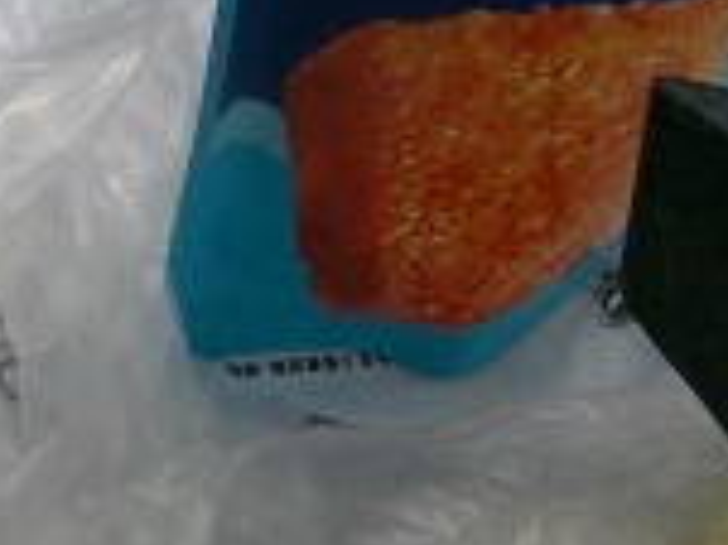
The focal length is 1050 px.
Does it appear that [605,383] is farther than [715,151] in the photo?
Yes

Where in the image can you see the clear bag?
(40, 74)

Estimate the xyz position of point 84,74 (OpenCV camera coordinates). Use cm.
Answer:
(-6.7, -4.7, 24.1)

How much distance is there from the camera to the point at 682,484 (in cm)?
23.8

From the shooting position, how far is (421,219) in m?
0.178

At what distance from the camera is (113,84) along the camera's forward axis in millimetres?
241

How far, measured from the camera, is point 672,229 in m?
0.108

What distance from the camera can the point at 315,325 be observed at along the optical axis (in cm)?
20.2

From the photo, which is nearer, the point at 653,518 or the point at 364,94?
the point at 364,94

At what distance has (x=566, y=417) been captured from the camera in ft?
0.783

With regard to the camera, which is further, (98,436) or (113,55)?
(113,55)

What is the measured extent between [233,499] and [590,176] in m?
0.090

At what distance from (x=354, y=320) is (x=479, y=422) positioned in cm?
4.4

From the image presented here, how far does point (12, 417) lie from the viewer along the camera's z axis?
0.197m

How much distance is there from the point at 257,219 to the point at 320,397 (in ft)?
0.200

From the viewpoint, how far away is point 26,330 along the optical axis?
0.206 m

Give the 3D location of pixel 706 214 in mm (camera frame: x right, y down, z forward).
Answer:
(31, -6, 103)

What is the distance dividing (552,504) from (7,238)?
0.125m
